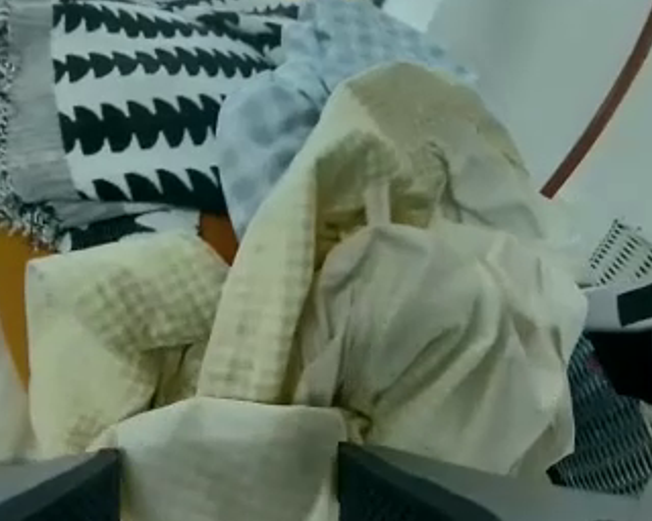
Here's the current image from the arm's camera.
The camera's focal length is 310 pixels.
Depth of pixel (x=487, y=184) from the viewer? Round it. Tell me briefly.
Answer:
It's 9 inches away.
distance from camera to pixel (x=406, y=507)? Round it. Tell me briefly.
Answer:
I'd estimate 2 inches.
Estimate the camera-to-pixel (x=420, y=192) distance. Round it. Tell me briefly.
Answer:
Depth: 8 inches.
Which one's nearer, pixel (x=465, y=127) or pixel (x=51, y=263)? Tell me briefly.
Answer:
The nearer one is pixel (x=51, y=263).
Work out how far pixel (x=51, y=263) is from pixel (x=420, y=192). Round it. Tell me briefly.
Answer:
Estimated: 8 inches.
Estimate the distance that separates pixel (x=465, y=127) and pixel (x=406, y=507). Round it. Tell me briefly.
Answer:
Straight line: 10 inches.
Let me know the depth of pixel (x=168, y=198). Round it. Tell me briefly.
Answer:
Estimated at 6 inches.
